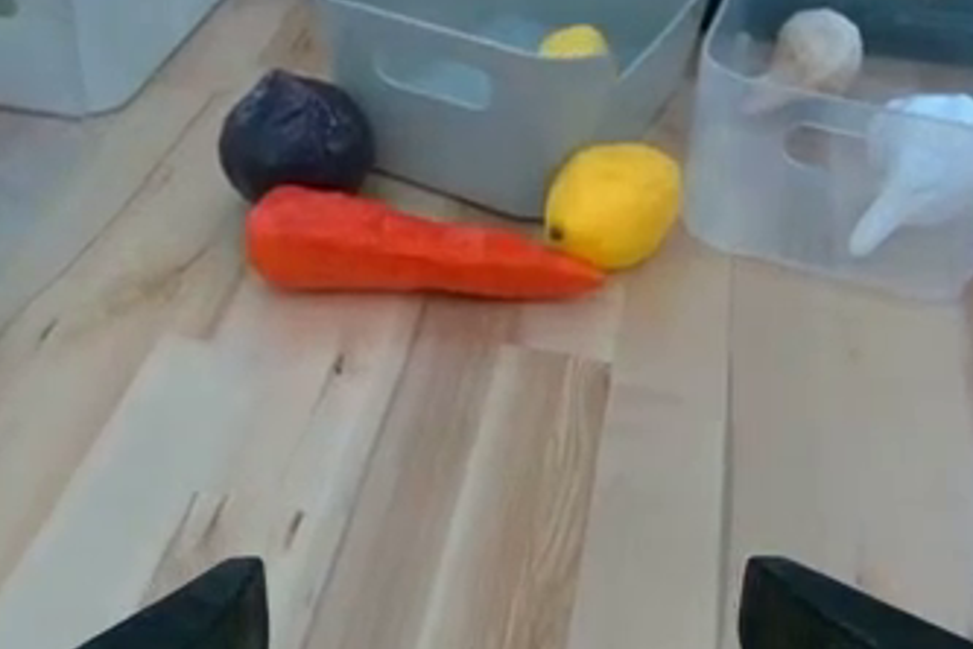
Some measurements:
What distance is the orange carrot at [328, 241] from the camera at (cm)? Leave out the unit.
37.0
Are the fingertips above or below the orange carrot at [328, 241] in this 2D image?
Below
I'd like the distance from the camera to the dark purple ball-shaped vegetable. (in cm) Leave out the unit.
38.6
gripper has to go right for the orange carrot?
No
